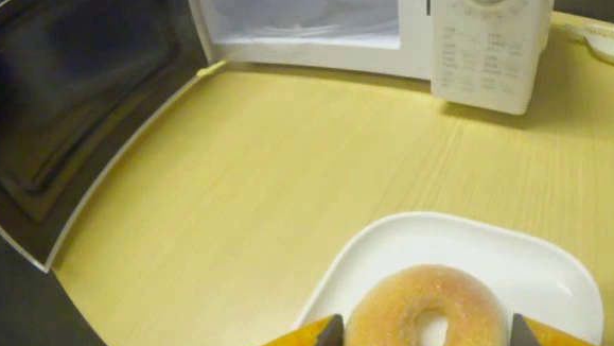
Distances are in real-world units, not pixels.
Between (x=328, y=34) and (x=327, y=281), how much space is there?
0.933ft

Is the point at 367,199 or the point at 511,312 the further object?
the point at 367,199

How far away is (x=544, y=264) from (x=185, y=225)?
0.25m

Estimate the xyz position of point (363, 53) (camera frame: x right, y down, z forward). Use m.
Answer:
(0.047, -0.131, 0.307)

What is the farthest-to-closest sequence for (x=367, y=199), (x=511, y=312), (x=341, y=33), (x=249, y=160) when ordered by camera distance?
(x=341, y=33) → (x=249, y=160) → (x=367, y=199) → (x=511, y=312)

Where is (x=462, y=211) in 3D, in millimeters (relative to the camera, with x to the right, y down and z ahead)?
(95, 27, 190)

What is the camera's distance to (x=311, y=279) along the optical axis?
0.19 meters

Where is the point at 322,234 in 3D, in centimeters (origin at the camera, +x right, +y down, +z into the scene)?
(0.9, 4.3, 21.0)

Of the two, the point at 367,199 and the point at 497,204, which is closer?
the point at 497,204

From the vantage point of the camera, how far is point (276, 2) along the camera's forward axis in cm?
39.6

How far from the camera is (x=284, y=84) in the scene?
37.9 centimetres

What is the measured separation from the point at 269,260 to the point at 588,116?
295 millimetres

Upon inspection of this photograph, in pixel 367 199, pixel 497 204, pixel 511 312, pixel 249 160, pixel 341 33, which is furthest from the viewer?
pixel 341 33

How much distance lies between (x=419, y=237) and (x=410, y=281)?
0.05 m

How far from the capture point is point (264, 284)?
0.20m

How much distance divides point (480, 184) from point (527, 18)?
134 millimetres

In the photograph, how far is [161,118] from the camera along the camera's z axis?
16.12 inches

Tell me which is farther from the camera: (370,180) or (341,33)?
(341,33)

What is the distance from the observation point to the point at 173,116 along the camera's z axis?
401 mm

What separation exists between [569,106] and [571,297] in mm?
215

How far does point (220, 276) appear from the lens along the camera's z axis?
209 millimetres

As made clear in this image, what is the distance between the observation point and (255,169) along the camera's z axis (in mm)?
277

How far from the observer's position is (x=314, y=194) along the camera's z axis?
0.778 feet
